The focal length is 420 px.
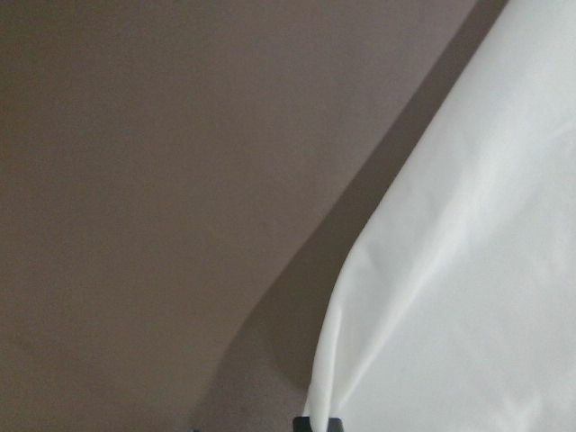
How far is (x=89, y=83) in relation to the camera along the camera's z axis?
0.162m

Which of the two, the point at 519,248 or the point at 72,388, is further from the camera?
the point at 519,248

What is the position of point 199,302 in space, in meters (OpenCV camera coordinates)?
(-0.037, 0.035, 0.173)

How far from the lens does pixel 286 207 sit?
6.91 inches

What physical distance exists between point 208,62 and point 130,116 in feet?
0.124

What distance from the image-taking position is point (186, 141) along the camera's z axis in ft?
0.553

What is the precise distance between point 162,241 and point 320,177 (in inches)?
2.77

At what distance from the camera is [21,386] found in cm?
16.5

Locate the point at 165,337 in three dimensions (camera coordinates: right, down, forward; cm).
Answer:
(-5.1, 4.9, 17.2)

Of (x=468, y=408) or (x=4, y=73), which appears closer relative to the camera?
(x=4, y=73)

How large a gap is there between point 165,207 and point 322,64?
0.287ft

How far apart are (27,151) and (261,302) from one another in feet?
0.359

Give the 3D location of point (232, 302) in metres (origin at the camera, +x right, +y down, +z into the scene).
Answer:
(-0.023, 0.035, 0.175)

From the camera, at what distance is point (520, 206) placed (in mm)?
188

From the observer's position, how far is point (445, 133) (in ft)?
0.595

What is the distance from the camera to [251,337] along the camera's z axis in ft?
0.580

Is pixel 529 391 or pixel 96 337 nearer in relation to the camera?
pixel 96 337

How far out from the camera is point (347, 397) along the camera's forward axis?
174 mm

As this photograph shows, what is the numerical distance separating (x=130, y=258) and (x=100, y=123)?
0.179 feet

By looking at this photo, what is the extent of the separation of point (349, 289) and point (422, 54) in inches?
4.13

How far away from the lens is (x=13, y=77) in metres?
0.159
